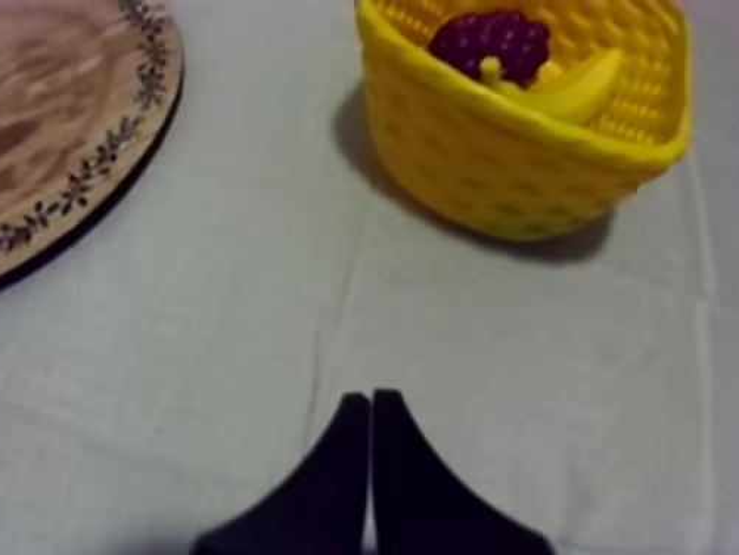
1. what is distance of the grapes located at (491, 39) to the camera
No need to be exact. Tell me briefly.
340 mm or so.
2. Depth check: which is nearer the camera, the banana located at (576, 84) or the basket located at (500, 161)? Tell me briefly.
The basket is in front.
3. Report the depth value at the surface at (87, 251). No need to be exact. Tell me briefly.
Looks like 276 mm.
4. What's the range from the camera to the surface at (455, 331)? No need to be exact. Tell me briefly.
Close to 285 mm.
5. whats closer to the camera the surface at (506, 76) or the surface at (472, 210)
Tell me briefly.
The surface at (472, 210) sits closer.
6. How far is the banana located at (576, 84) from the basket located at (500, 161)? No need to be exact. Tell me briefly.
It comes to 159 mm.
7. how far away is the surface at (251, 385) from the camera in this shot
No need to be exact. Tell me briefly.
Looks like 256 mm.
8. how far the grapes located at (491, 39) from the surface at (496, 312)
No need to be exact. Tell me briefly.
My estimate is 178 mm.
